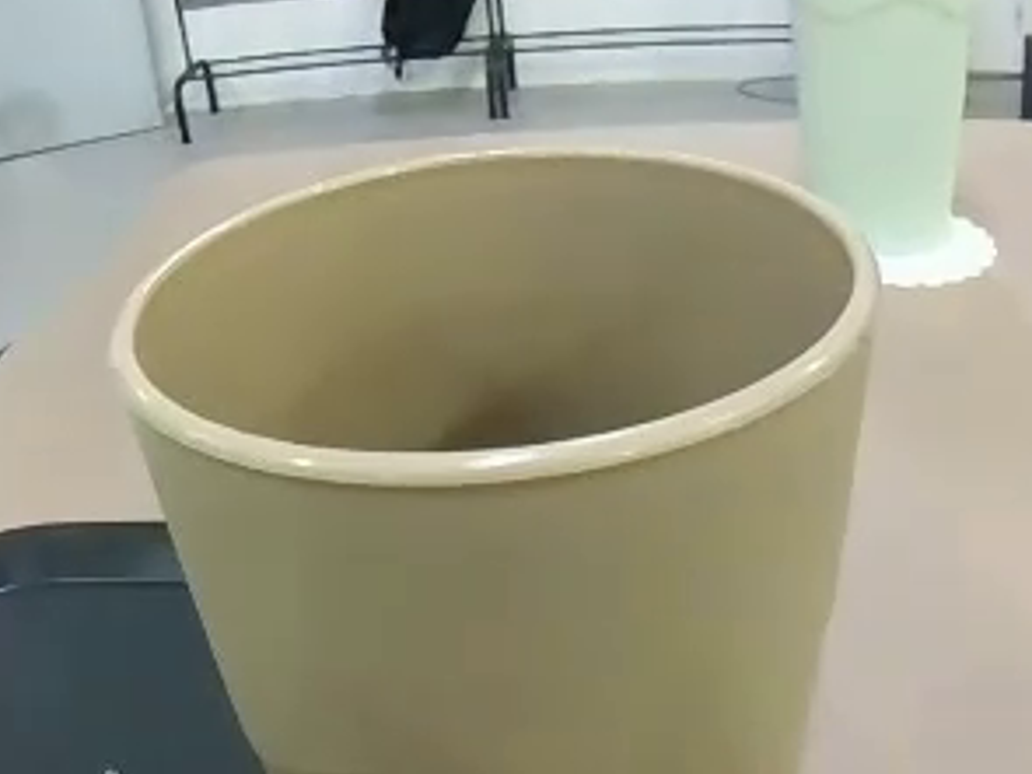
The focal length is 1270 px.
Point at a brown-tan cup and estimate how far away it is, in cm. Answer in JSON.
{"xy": [386, 408], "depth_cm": 18.1}
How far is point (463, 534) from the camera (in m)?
0.109
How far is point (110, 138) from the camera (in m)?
3.912
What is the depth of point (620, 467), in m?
0.106
